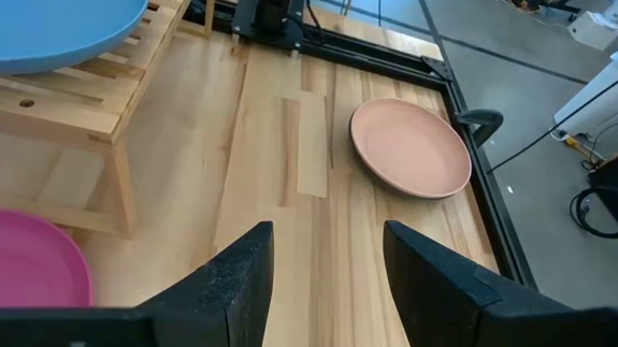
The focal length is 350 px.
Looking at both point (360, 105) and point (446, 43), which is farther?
point (446, 43)

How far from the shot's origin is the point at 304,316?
0.37 metres

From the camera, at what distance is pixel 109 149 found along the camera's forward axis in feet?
0.79

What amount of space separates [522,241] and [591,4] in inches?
145.71

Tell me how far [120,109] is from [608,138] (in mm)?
3285

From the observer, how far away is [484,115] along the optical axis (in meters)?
0.64

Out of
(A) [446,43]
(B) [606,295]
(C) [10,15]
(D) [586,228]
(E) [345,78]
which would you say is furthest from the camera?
(A) [446,43]

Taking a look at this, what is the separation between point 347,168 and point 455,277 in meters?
0.44

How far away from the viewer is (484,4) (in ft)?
11.73

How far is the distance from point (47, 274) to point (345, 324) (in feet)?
0.96

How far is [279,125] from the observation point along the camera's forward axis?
51.9cm

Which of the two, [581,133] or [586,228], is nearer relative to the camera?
[586,228]

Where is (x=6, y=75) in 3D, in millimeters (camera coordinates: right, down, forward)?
(-206, -67, 230)

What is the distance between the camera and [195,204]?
40.1 centimetres

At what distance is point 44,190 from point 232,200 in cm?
19.8

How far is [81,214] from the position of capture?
34.5 centimetres

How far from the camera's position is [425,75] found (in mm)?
695

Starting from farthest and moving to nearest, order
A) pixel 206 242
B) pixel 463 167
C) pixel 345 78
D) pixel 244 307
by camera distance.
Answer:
pixel 345 78 > pixel 463 167 > pixel 206 242 > pixel 244 307

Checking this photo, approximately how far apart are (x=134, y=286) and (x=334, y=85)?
444 mm

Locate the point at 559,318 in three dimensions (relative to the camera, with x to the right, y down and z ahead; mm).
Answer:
(32, 18, 45)

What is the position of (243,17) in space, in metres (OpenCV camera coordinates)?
(-0.116, -0.275, 0.610)

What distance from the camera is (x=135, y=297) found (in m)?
0.33

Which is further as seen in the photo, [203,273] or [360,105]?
[360,105]
